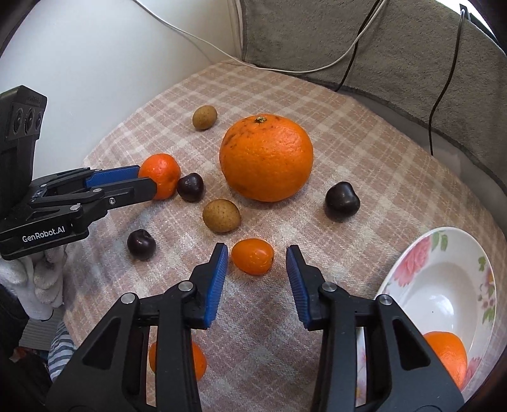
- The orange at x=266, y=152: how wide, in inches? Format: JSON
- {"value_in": 2.7}
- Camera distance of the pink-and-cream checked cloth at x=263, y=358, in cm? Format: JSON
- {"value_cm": 9.8}
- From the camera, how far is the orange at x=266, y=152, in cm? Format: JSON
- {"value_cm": 12.1}
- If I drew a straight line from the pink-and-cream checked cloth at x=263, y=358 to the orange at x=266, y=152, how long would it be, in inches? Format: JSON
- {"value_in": 5.4}
